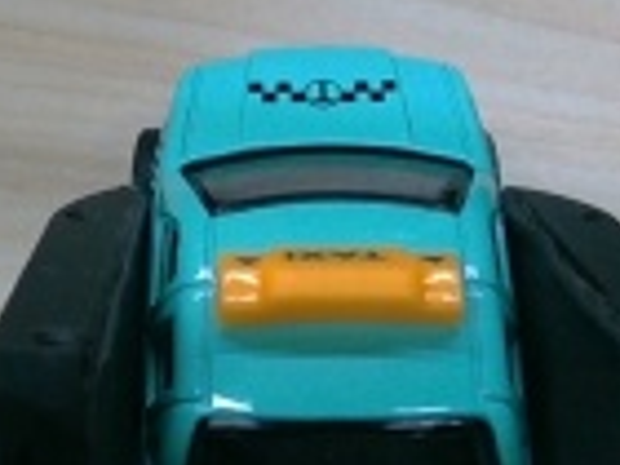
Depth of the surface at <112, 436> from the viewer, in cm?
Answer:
It's roughly 7.5 cm from the lens.
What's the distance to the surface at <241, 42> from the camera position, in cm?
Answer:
It's roughly 13.8 cm from the lens.
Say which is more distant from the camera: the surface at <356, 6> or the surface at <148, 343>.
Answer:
The surface at <356, 6> lies farther out.
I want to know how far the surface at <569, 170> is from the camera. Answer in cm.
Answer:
13.4 cm from the camera.
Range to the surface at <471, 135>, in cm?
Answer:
Roughly 9.4 cm from the viewpoint.
